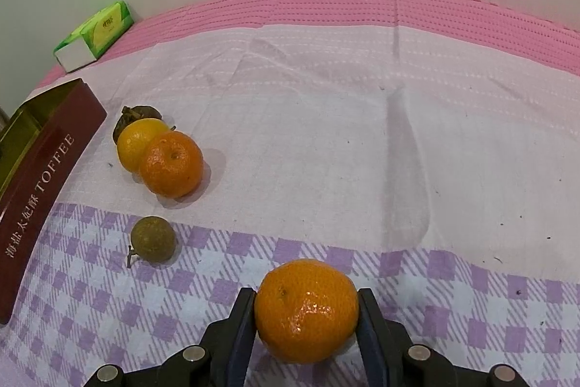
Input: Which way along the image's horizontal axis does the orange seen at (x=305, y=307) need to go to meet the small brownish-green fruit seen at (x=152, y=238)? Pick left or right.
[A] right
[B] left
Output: B
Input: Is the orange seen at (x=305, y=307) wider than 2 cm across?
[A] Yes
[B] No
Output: A
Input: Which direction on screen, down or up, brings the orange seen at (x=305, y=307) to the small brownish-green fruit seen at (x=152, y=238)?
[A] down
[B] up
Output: B
